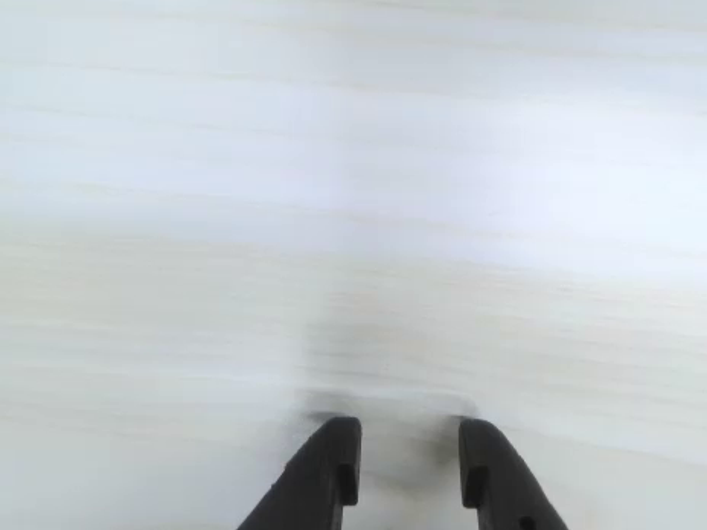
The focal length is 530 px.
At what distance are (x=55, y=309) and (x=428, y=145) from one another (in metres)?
0.10

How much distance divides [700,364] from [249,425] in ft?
0.36

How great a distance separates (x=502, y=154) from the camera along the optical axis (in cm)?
12.7

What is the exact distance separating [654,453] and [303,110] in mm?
118

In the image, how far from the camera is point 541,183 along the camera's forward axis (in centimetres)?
12.6

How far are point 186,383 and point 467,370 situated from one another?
0.229 feet

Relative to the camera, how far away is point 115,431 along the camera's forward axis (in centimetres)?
13.4

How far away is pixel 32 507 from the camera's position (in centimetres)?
13.7

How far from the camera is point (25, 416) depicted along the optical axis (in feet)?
0.45

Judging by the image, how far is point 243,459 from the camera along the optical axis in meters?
0.13

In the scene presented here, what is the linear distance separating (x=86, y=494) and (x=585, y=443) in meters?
0.13

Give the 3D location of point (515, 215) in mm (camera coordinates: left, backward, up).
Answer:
(-39, -127, 12)

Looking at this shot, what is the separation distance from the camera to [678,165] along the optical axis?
0.12 meters

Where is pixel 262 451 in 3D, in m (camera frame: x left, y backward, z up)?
(0.023, -0.133, -0.047)

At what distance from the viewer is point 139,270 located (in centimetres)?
13.3

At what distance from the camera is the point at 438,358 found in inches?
5.07

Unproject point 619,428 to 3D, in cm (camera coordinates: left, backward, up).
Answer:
(-6.4, -12.6, -3.9)
